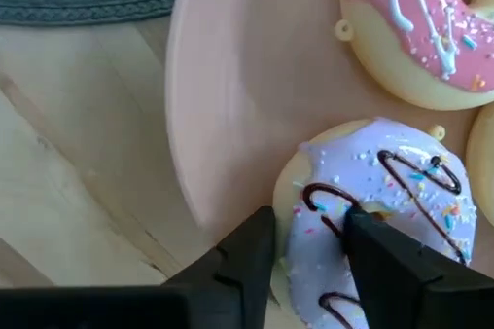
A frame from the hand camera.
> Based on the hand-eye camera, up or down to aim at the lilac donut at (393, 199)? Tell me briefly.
Up, in the camera frame.
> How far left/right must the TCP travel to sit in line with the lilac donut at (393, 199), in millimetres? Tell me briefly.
Something like 23 mm right.
